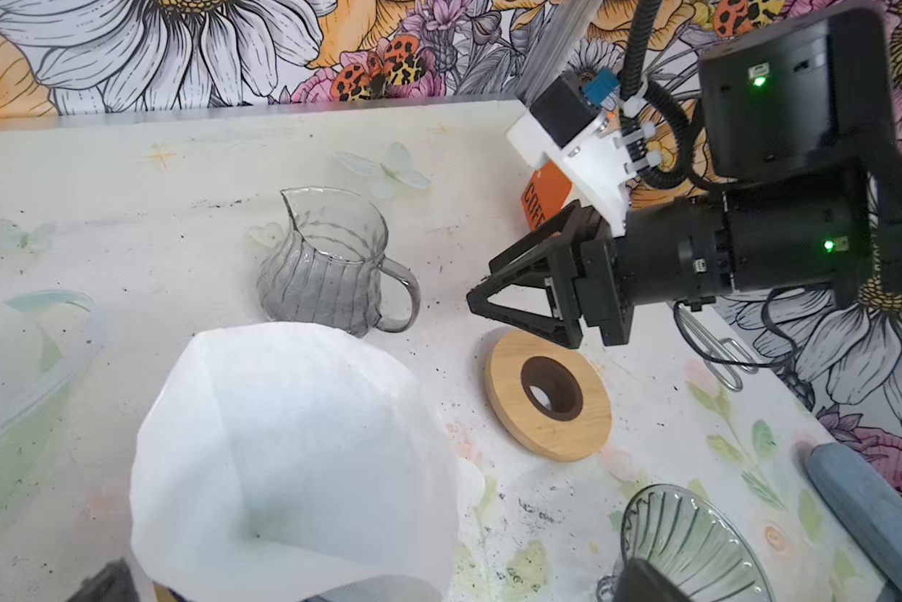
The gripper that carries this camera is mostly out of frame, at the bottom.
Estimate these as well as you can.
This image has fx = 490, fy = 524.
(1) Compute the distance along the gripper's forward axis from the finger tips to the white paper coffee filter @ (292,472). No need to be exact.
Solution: roughly 0.10 m
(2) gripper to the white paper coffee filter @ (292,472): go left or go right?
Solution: left
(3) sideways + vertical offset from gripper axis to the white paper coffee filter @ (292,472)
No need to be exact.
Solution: 0.04 m to the left, 0.07 m down
